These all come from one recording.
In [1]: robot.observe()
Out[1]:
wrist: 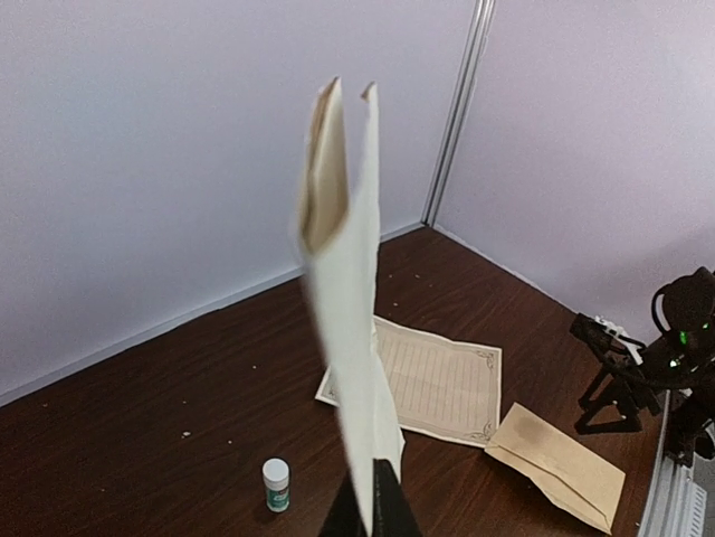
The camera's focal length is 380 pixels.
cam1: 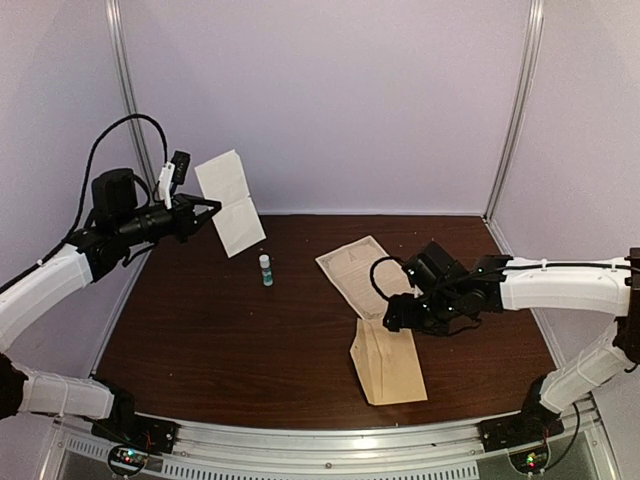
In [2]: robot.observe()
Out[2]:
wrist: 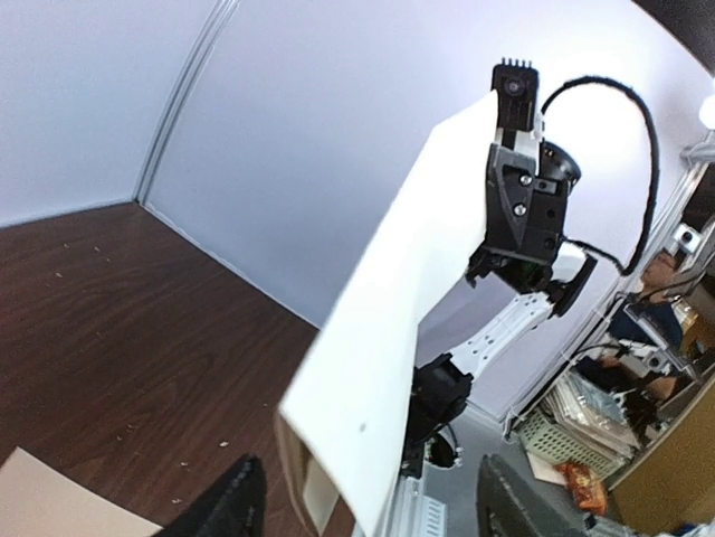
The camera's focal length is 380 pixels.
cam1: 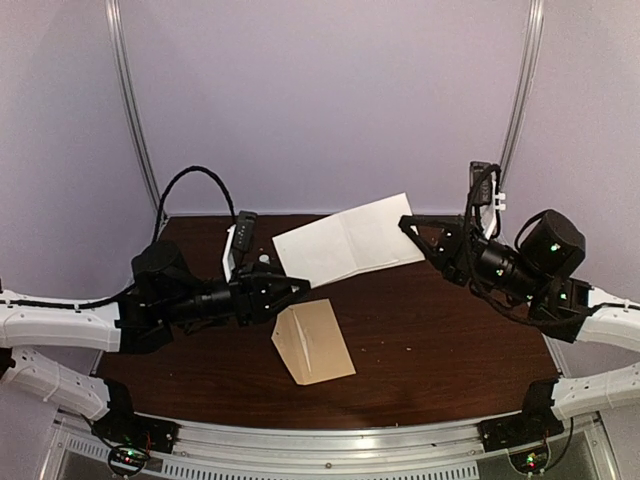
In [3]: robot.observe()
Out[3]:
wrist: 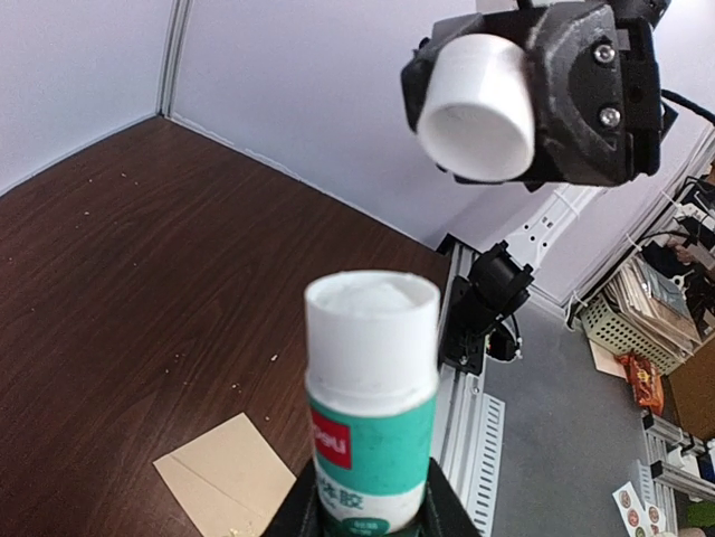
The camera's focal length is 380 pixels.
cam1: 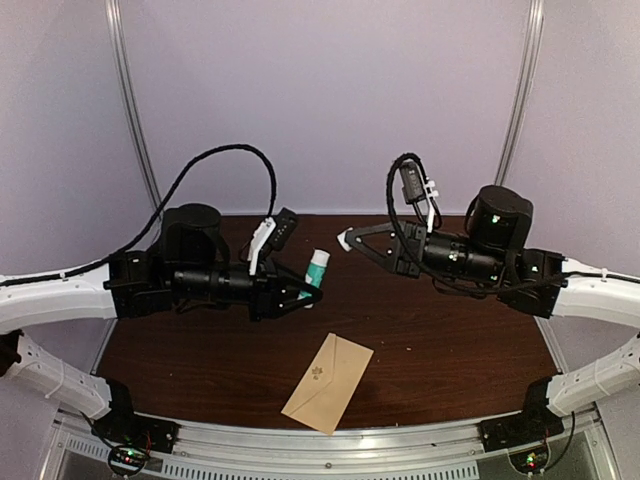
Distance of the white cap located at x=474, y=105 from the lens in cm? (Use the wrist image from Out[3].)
Approximately 5.8 centimetres
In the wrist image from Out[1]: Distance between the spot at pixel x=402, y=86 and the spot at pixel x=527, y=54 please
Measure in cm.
Approximately 31.0 centimetres
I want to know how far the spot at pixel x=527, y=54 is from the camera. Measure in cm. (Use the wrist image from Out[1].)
Approximately 68.4 centimetres
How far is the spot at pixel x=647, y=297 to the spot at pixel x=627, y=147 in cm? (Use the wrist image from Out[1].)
Approximately 32.4 centimetres
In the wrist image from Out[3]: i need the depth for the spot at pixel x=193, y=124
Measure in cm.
Approximately 73.7 centimetres
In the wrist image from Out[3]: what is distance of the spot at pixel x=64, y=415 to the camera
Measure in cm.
Approximately 27.0 centimetres
